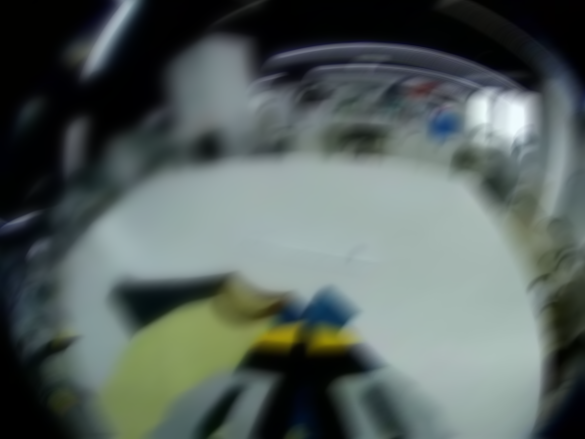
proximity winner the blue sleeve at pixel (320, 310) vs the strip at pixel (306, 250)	the blue sleeve
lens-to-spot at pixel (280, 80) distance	153.2 inches
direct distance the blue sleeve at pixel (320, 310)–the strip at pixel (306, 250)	9.3 inches
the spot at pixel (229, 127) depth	89.8 inches
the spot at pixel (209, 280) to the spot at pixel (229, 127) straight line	105.3 inches
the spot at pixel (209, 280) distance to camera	12.9 inches
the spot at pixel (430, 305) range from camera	8.9 inches
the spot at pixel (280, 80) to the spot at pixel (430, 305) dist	225.0 inches
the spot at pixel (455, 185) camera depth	19.6 inches
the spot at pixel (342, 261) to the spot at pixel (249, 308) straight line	6.8 inches
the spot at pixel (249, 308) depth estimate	10.8 inches
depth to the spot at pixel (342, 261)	12.7 inches
